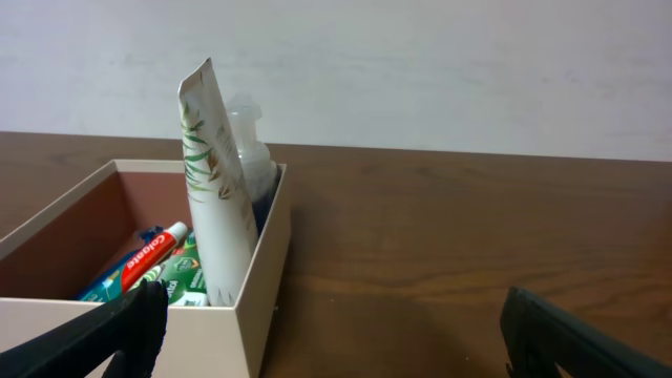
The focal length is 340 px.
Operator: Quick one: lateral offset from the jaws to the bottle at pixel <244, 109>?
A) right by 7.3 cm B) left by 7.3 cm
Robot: B
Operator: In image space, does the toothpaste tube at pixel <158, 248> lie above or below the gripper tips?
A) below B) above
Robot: B
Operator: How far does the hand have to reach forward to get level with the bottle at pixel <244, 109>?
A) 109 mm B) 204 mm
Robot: B
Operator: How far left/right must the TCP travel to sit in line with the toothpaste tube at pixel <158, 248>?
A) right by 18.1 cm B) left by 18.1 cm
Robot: B
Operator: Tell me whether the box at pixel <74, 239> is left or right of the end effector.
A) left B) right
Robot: A
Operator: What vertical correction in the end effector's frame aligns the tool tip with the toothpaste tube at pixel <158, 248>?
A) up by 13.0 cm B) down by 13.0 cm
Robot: B
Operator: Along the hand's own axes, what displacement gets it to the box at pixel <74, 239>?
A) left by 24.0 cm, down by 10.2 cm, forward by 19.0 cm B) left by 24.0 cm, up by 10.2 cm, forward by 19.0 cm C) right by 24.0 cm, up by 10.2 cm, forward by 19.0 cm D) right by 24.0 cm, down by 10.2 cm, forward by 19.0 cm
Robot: A
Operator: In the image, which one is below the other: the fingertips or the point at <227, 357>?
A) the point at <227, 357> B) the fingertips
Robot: A
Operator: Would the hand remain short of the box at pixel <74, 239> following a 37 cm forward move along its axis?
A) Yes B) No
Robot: B
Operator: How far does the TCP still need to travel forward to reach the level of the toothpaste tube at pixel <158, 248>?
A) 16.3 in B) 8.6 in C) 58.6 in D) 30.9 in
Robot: B
